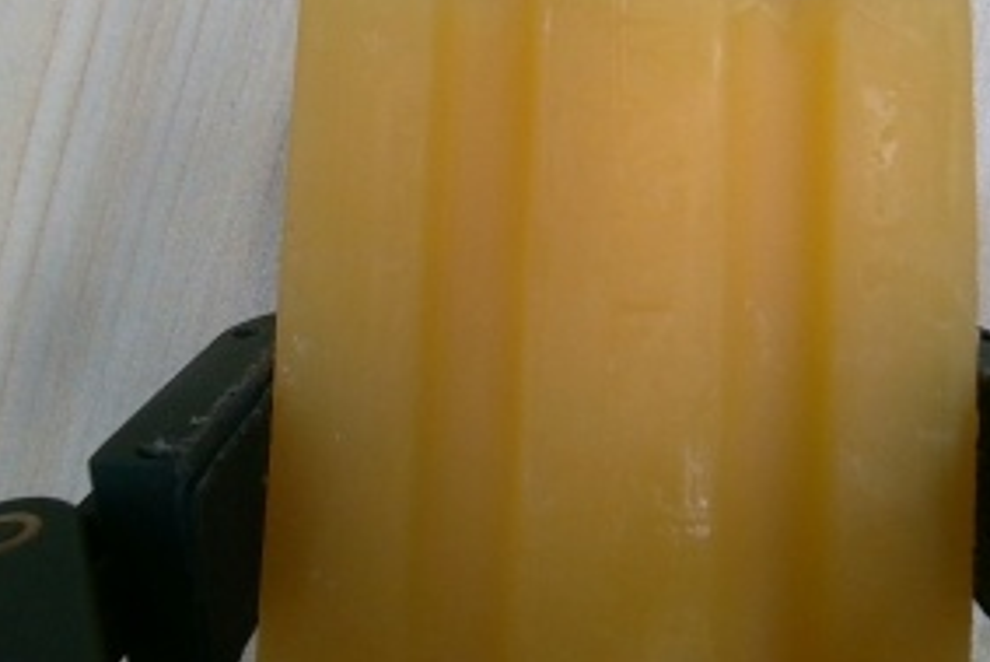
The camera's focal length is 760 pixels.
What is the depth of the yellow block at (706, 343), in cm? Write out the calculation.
Physical size: about 6.2 cm
Edge pixels: (278, 343), (974, 343)
Apparent size = 974 - 278 = 696 px
Distance = focal length * physical size / apparent size = 760 * 6.2 / 696 = 6.8 cm
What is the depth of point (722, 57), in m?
0.068
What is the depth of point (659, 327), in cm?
6.7
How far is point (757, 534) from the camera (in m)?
0.067
